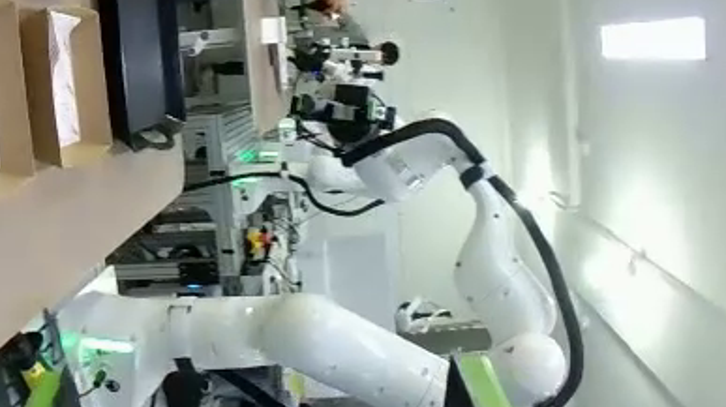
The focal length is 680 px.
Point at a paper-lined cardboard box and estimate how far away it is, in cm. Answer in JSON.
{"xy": [75, 47], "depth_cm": 69.1}
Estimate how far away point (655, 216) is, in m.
2.839
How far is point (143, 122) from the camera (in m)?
0.894
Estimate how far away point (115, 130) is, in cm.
79.4
